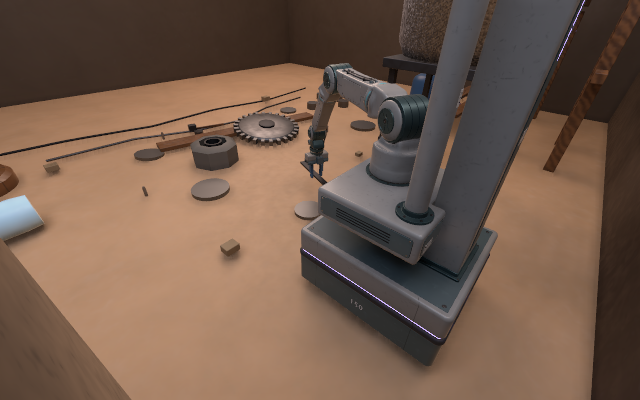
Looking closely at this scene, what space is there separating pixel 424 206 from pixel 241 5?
4.364 meters

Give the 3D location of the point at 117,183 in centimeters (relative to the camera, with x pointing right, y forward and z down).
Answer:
(-111.6, 157.5, -9.1)

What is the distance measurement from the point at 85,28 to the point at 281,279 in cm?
339.0

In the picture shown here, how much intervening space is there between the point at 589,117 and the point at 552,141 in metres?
0.923

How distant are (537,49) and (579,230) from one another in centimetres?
128.6

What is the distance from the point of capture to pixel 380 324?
0.837 m

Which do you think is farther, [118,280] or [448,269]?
[118,280]

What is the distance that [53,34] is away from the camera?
2.645 meters

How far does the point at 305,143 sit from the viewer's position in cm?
209.0

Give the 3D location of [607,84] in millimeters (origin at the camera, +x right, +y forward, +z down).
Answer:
(2560, 2546, -1029)

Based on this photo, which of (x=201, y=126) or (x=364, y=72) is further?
(x=364, y=72)

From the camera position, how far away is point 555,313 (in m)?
0.970

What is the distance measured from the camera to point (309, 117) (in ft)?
8.143

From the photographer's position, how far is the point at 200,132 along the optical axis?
2163mm

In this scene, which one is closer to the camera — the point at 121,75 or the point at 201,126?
the point at 201,126

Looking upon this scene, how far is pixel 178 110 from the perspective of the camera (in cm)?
263.5

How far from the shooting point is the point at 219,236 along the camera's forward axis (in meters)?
1.243

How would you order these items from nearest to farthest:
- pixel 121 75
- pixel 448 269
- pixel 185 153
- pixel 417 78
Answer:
pixel 448 269
pixel 185 153
pixel 417 78
pixel 121 75

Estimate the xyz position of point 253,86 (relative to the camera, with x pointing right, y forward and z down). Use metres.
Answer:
(-0.803, 3.453, -1.371)

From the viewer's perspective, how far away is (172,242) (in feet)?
3.952

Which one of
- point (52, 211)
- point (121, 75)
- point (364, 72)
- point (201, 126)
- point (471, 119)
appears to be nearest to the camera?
point (471, 119)

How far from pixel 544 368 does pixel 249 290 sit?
36.59 inches

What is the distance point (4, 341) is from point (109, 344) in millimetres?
933
